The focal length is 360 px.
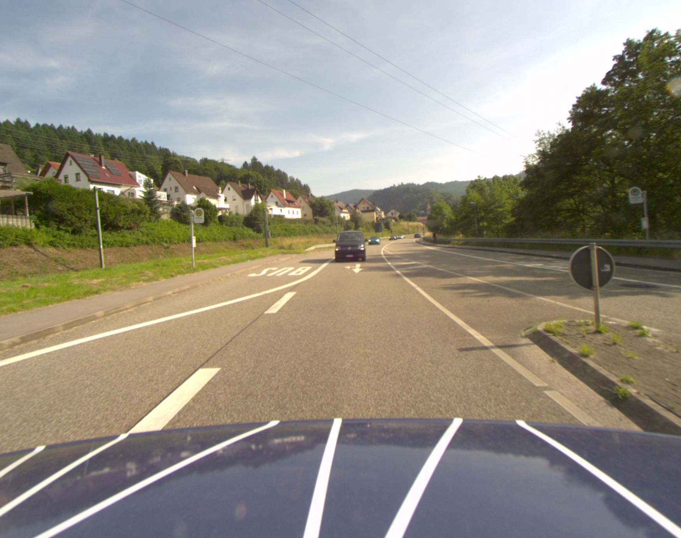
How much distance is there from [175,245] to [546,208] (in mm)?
43948

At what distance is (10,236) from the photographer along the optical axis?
28.4 m

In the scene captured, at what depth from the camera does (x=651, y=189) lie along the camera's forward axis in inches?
807

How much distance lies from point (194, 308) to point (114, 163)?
6778 centimetres

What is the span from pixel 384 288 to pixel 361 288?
0.73 metres

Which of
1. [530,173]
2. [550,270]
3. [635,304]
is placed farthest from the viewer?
[530,173]

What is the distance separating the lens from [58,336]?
6.53 meters

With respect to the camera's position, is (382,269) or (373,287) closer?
(373,287)

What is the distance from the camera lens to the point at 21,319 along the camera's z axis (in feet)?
26.3

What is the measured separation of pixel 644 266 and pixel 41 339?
62.9 ft

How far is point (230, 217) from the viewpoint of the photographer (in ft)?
219

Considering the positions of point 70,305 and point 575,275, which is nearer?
point 575,275

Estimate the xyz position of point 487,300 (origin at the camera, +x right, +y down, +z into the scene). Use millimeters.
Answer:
(3578, 731, 8774)

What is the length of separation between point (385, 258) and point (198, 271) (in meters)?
13.0

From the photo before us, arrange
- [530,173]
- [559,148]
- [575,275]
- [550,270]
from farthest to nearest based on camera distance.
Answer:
[530,173] → [559,148] → [550,270] → [575,275]

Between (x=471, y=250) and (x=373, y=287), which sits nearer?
(x=373, y=287)

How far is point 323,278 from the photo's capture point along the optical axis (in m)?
14.4

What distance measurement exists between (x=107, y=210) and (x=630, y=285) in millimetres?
44175

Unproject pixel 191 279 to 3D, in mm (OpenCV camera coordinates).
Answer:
(-6296, 391, 14984)

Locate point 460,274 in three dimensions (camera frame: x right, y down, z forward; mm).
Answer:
(4809, 189, 14310)

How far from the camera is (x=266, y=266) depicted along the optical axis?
21125 millimetres

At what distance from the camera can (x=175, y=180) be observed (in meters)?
75.1

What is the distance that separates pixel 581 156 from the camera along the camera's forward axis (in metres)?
24.7
